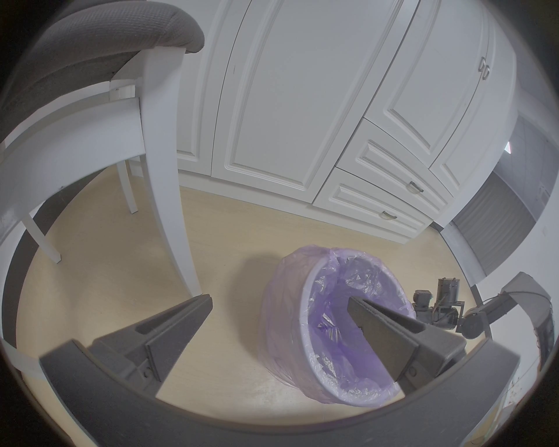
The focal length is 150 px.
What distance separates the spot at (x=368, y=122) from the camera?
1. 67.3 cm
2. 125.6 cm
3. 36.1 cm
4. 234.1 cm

3

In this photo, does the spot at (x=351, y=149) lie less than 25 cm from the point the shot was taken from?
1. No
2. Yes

1

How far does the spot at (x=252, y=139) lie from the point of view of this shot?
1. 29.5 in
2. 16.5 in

2

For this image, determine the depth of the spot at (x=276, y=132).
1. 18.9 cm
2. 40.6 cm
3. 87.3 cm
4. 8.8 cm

2

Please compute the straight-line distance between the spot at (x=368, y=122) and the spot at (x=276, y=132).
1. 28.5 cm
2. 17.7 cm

1

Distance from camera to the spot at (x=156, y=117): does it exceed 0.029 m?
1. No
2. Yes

2

